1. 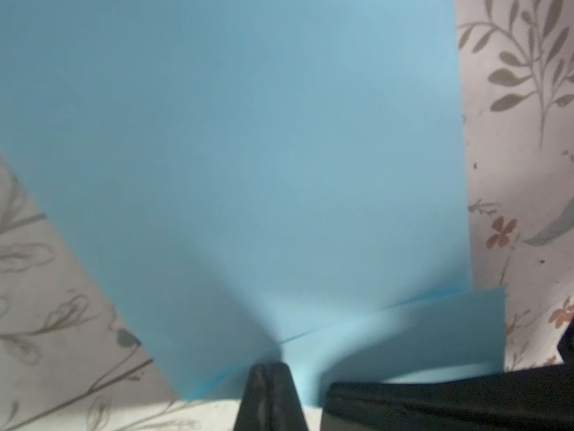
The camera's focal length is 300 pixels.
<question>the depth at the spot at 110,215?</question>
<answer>Approximately 2.6 in</answer>
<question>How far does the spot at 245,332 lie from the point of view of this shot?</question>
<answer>Approximately 3.5 in</answer>
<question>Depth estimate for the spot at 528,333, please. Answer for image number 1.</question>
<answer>Approximately 5.4 in</answer>
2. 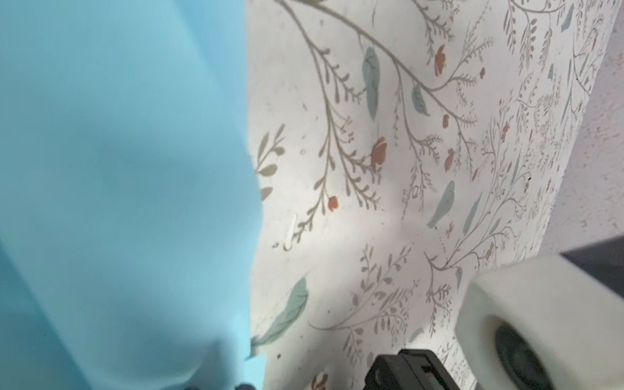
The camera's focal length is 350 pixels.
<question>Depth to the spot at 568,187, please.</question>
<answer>Approximately 24.8 in</answer>
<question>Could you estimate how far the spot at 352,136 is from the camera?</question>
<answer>Approximately 5.0 in</answer>
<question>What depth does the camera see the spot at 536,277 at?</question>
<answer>Approximately 3.7 in</answer>
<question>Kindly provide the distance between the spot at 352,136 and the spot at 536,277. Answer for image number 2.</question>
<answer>Approximately 2.4 in</answer>
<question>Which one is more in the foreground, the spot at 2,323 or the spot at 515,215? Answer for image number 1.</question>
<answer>The spot at 2,323</answer>
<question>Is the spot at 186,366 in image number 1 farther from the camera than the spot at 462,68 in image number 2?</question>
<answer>Nope</answer>
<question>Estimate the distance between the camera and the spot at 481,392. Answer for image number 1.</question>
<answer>Approximately 3.5 in</answer>
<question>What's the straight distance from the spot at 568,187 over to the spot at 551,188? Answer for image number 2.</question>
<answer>Approximately 4.8 in</answer>
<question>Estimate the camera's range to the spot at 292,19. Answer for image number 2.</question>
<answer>Approximately 3.6 in</answer>
